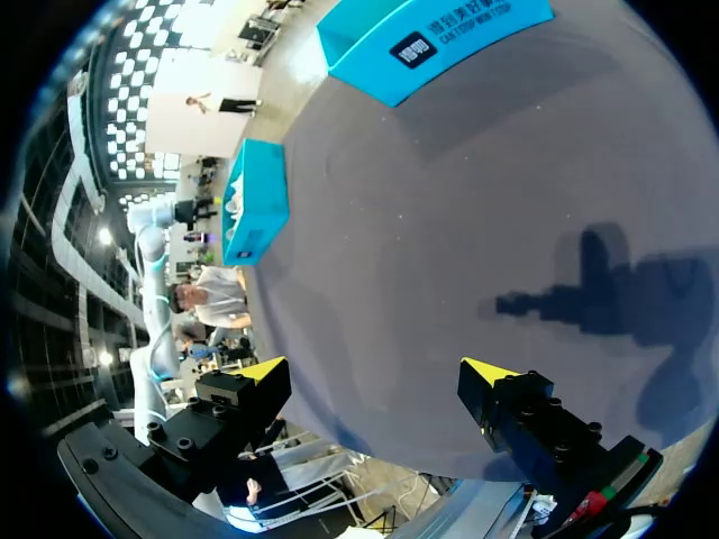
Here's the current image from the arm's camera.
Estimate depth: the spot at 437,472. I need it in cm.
30.6 cm
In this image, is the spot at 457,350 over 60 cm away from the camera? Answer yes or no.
no
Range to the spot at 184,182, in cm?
550.5 cm
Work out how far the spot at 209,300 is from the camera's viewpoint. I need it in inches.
56.0 in
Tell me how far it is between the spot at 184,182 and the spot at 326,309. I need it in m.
8.622 m
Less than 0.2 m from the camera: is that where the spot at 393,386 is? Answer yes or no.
no
